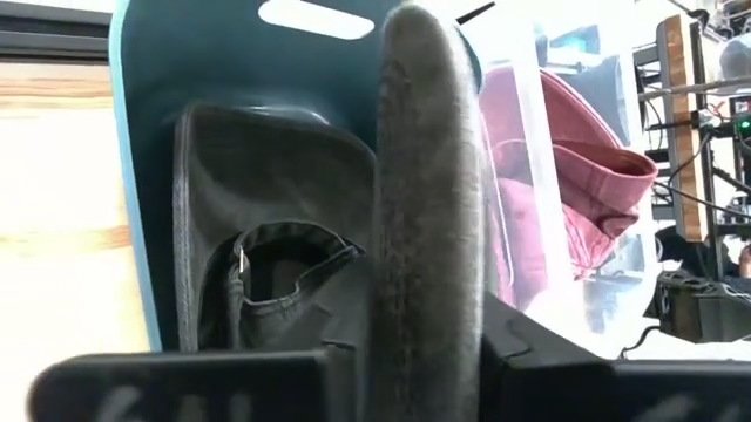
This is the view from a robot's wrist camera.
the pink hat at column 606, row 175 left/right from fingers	17.0 centimetres right
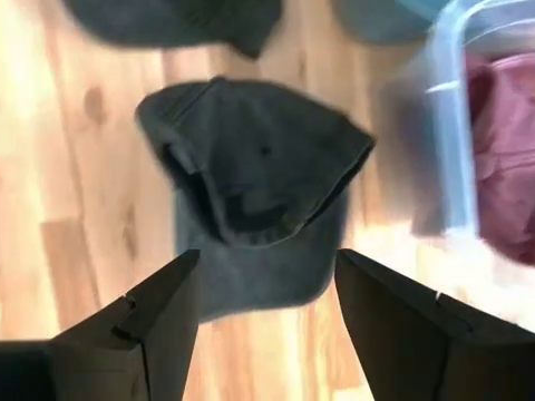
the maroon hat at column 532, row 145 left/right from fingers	18.7 centimetres right
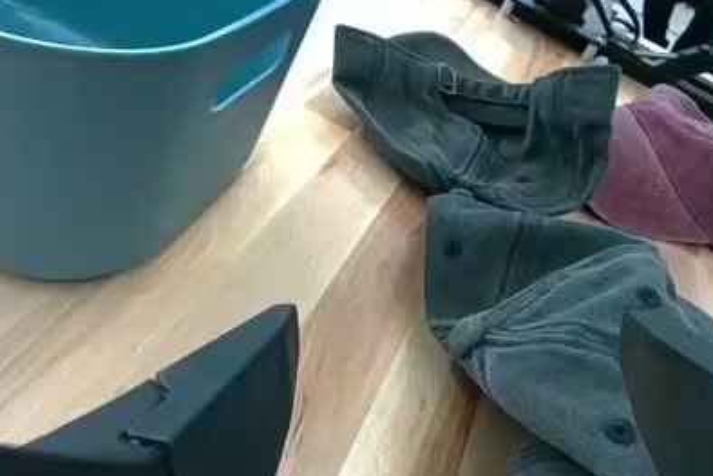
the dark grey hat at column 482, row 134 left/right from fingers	3.2 centimetres right
